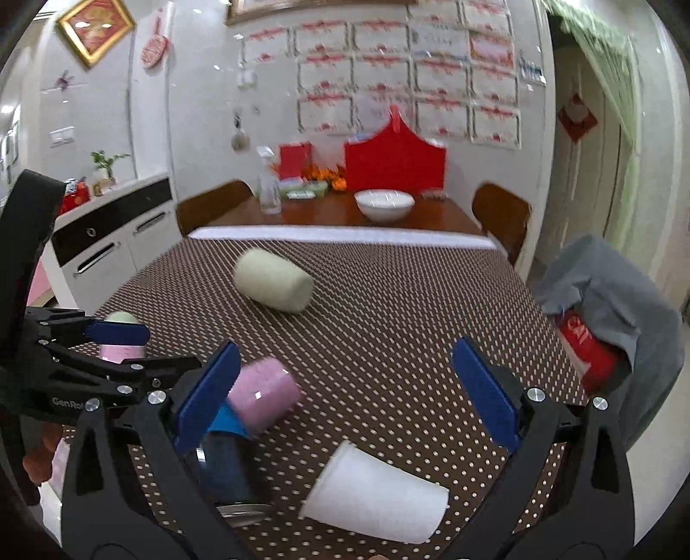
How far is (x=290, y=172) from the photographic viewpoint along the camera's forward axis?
3.704ft

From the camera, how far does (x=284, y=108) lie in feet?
3.627

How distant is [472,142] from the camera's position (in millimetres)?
1073

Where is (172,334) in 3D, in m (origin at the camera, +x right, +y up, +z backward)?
(-0.267, -0.104, -0.337)

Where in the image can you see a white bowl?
(384, 205)

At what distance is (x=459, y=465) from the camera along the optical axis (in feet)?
0.591

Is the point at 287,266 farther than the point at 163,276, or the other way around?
the point at 163,276

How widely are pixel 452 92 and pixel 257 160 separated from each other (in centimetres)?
102.1

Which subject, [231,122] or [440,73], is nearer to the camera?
[440,73]

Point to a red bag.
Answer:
(589, 353)

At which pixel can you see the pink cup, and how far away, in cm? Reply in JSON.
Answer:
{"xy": [265, 394], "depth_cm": 21.2}

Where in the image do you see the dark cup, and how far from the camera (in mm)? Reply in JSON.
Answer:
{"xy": [224, 470], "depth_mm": 134}

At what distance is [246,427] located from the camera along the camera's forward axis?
0.620ft

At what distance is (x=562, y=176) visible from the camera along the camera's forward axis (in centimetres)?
153.4

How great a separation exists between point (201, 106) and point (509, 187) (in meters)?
1.702

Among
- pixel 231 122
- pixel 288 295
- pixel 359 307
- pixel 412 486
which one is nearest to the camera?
pixel 412 486

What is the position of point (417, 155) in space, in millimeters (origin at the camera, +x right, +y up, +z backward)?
(279, 439, -963)

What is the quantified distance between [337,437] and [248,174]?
135.1cm

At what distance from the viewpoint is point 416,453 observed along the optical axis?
200 mm

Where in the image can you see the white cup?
[380, 496]

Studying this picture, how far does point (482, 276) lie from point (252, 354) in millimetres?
425

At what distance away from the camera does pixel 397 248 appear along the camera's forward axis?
57.5 cm

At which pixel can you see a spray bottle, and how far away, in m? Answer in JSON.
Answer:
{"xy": [270, 185], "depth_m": 0.814}
